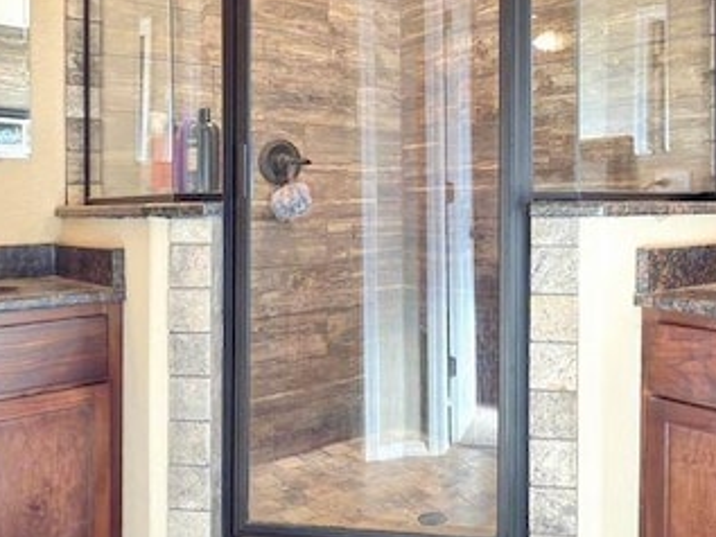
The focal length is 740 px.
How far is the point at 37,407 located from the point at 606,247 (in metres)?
1.51

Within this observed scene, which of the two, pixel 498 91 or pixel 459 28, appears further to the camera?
pixel 459 28

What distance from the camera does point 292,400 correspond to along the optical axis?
8.69 feet

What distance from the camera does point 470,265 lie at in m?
2.49

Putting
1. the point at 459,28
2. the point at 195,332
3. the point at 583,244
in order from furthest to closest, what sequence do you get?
1. the point at 459,28
2. the point at 195,332
3. the point at 583,244

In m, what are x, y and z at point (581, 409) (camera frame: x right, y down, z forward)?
(0.54, 0.33, 1.74)

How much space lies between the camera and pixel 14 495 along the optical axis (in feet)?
6.90

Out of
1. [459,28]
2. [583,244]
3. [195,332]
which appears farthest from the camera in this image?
[459,28]

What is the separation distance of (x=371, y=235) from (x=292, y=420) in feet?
2.45

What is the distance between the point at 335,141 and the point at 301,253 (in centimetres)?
44

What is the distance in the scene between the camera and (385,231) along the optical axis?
9.49ft

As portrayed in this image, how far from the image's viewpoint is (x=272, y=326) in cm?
242

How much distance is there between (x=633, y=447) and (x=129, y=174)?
5.81ft

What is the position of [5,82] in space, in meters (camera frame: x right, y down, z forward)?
(-1.11, -0.61, 2.51)

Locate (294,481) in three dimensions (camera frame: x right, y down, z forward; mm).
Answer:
(-171, 631, 2374)

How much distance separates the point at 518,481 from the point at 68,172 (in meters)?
1.80

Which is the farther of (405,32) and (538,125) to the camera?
(405,32)

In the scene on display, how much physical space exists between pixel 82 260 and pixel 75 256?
6 cm

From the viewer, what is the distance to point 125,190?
8.37 ft

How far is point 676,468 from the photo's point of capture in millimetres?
1738

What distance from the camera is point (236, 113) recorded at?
2018 mm

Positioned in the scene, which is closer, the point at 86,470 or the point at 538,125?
the point at 538,125

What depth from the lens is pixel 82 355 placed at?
7.14 ft
